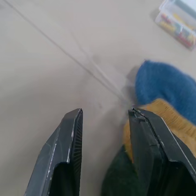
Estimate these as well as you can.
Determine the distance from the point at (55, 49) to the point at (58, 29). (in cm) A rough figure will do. 4
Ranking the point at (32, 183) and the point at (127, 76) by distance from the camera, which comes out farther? point at (127, 76)
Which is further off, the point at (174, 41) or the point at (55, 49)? point at (174, 41)
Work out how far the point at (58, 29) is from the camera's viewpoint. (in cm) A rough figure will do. 18
